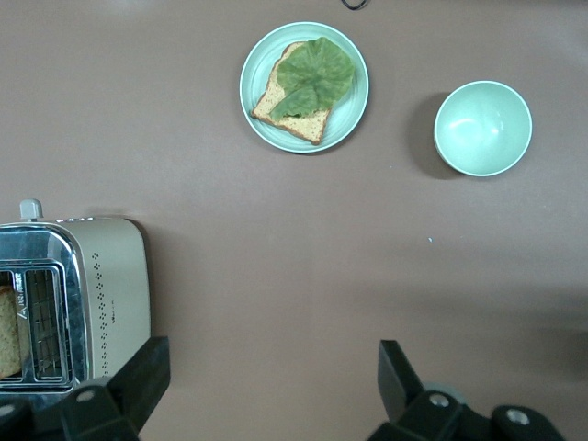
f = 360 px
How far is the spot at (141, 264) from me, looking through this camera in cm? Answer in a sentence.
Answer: The range from the camera to the spot at (141, 264) is 57.1 cm.
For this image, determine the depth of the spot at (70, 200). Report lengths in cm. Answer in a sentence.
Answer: The distance from the camera to the spot at (70, 200) comes out to 61.0 cm.
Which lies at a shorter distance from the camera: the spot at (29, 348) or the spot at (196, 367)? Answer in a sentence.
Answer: Out of the spot at (29, 348) and the spot at (196, 367), closest to the camera is the spot at (29, 348).
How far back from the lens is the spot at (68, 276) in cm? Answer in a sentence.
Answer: Relative to the camera, the spot at (68, 276) sits at a depth of 43.1 cm.
